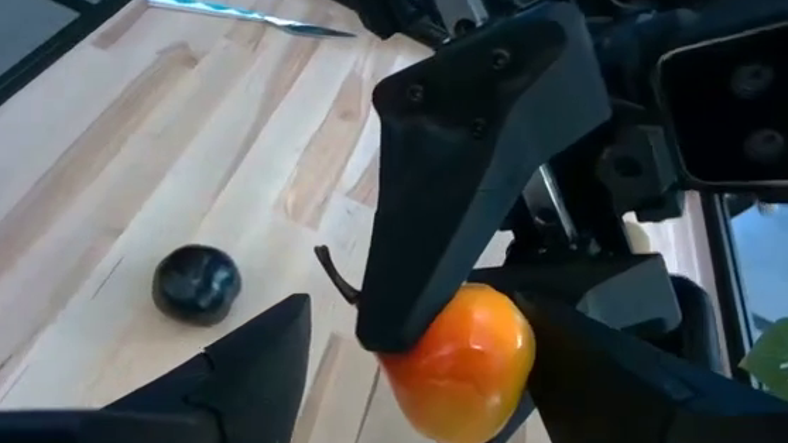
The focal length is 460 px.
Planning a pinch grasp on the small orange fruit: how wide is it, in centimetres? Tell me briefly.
Probably around 3.0 cm.

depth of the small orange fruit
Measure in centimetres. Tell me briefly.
Estimated at 8.3 cm.

